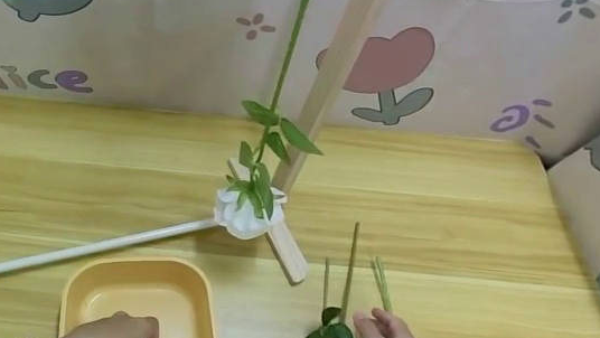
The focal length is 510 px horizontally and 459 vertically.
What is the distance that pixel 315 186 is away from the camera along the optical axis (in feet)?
2.547

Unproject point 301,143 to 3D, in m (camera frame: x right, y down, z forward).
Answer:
(0.000, -0.026, 0.487)

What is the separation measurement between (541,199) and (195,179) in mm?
506

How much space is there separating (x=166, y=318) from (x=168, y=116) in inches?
14.45

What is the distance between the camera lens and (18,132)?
0.698 m

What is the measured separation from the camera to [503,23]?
2.306ft

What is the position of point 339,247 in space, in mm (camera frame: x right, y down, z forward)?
(49, 116, 720)

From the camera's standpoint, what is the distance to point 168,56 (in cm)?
67.3

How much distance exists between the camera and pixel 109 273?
1.835ft

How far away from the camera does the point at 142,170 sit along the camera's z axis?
71.8 centimetres

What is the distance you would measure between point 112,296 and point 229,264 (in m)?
0.156

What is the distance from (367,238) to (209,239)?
21.3 centimetres

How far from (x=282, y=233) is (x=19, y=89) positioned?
1.562 ft

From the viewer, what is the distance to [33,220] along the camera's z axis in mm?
622

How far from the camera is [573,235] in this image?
813 millimetres

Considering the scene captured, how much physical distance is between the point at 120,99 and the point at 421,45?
436 mm

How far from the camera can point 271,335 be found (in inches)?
24.25

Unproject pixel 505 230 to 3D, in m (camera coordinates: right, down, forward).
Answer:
(0.275, 0.094, 0.799)
